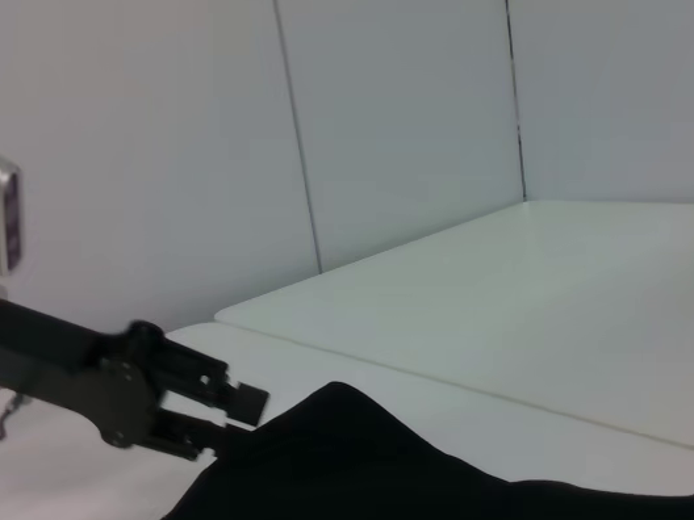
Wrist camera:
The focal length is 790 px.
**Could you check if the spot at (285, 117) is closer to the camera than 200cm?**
Yes

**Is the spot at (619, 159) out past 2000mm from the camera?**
No

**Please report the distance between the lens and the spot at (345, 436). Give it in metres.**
0.468m

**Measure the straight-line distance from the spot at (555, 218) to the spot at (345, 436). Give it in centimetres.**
70.5cm

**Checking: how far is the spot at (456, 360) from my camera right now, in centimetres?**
63.8cm

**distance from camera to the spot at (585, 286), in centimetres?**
77.3cm

